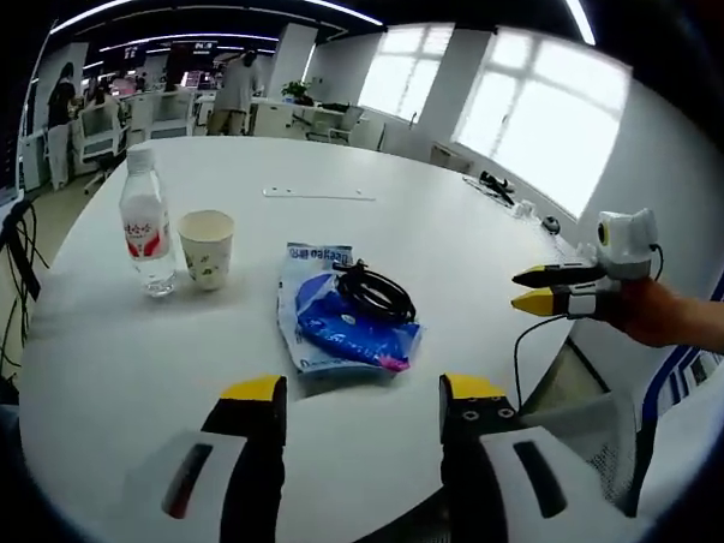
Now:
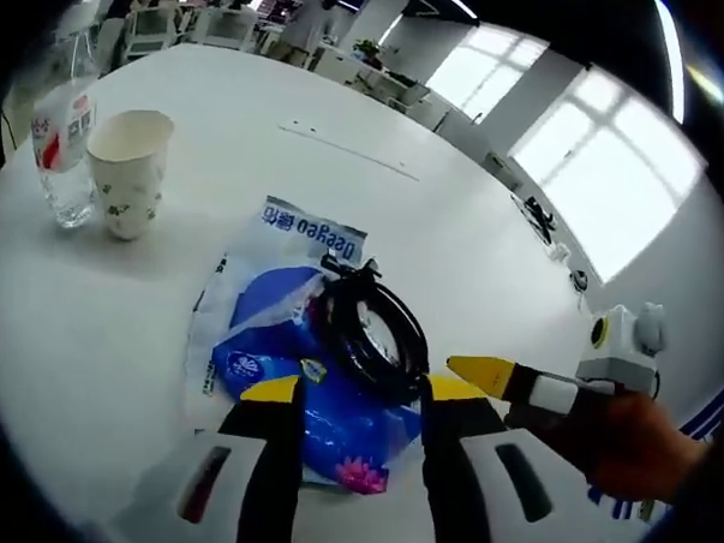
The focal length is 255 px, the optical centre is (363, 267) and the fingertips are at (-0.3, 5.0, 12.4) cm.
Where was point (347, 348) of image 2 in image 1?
[362, 302]
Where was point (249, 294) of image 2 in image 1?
[301, 294]
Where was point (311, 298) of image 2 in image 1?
[334, 286]
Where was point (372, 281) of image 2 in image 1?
[363, 270]
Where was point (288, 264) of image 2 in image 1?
[315, 275]
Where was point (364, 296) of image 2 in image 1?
[362, 279]
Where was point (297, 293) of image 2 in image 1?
[328, 282]
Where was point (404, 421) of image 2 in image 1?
[406, 332]
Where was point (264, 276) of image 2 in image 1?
[306, 283]
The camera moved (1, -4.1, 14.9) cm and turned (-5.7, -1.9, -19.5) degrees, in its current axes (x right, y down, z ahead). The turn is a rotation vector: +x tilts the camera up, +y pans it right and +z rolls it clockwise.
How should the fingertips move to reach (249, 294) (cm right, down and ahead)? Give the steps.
In image 1: (301, 294)
Lens distortion: too large to triangulate
Depth by eye ≈ 16.1 cm
Right of the camera ≈ -7.8 cm
Down from the camera ≈ 1.9 cm
From the fingertips = (right, down, depth) − fingertips = (-7.8, 1.9, 16.1) − (-0.3, 5.0, 12.4) = (-7.5, -3.1, 3.7) cm
Between the fingers? no
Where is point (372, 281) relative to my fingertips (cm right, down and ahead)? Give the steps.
In image 1: (363, 270)
Lens distortion: small
Without the rotation = (363, 270) rotated by (5.7, 1.9, 19.5) degrees = (375, 246)
Disparity in y = 246 − 281 = -35 px
Pixels from centre = 246 − 267 = -21 px
Depth = (focal length × move down − pixels from centre × move ahead) ÷ disparity = (255 × (-4.1) − (-21) × 14.9) ÷ (-35) = (-1045.5 − (-312.9)) ÷ (-35) = -732.6 ÷ (-35) = 20.9 cm
Right of the camera = (x − centre x) × depth ÷ focal length = (372 − 363) × 20.9 ÷ 255 = 0.7 cm
Down from the camera = (y − centre y) × depth ÷ focal length = (281 − 267) × 20.9 ÷ 255 = 1.1 cm
From the fingertips = (right, down, depth) − fingertips = (0.7, 1.1, 20.9) − (-0.3, 5.0, 12.4) = (1.0, -3.9, 8.5) cm
Between the fingers? no
